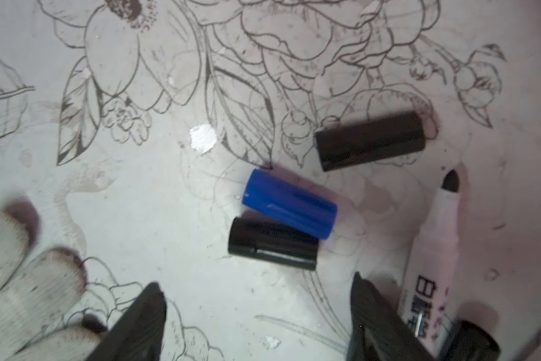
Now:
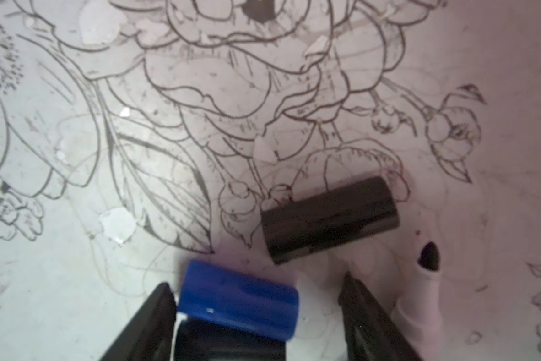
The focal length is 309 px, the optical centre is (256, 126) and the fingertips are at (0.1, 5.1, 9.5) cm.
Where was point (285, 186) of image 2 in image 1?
[335, 117]
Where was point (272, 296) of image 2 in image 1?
[315, 203]
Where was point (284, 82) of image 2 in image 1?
[342, 34]
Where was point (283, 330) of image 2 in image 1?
[319, 230]
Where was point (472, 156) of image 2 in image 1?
[493, 105]
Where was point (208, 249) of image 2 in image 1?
[268, 165]
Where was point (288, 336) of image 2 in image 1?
[322, 237]
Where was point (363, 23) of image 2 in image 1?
out of view
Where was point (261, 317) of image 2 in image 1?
[304, 214]
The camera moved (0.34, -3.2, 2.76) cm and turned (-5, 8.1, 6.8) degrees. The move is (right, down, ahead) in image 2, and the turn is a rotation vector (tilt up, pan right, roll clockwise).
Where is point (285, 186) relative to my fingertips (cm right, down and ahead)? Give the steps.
Match in image 1: (335, 117)
Lens distortion: small
Without the rotation = (335, 117) rotated by (5, -8.1, -6.8) degrees = (287, 84)
Parallax in y = 84 - 186 = -102 px
Pixels from centre = 84 - 126 = -42 px
Depth = (focal length × move down - pixels from centre × move ahead) / parallax = (309 × (-3.2) - (-42) × 2.76) / (-102) = (-988.8 - (-115.92)) / (-102) = -872.88 / (-102) = 8.6 cm
Right of the camera ≈ 0.8 cm
Down from the camera ≈ 1.5 cm
Offset = (right, down, depth) - fingertips = (0.8, 1.5, 8.6) - (0.1, 5.1, 9.5) = (0.7, -3.6, -0.9) cm
Is that point where the fingertips would close? no
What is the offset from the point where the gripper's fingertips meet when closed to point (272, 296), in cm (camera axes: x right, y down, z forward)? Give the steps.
Match in image 1: (315, 203)
Lens distortion: small
Without the rotation = (315, 203) rotated by (5, -8.1, -6.8) degrees = (277, 169)
Parallax in y = 169 - 296 = -127 px
Pixels from centre = 169 - 126 = 43 px
Depth = (focal length × move down - pixels from centre × move ahead) / parallax = (309 × (-3.2) - 43 × 2.76) / (-127) = (-988.8 - 118.68) / (-127) = -1107.48 / (-127) = 8.7 cm
Right of the camera ≈ 0.5 cm
Down from the camera ≈ 4.5 cm
Offset = (right, down, depth) - fingertips = (0.5, 4.5, 8.7) - (0.1, 5.1, 9.5) = (0.4, -0.6, -0.8) cm
Is that point where the fingertips would close? yes
